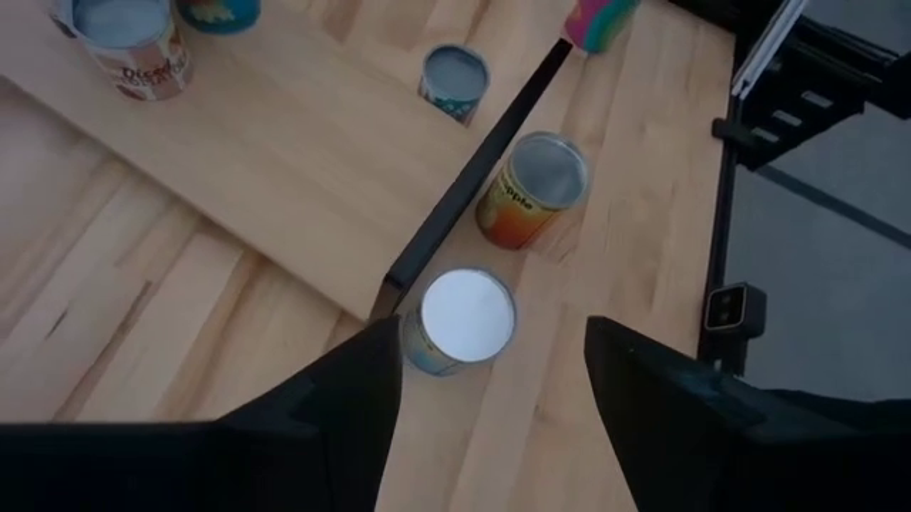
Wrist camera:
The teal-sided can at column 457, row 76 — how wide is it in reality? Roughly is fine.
6 cm
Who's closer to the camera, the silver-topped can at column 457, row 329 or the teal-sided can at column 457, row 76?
the silver-topped can
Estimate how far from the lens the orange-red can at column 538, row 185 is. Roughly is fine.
36 cm
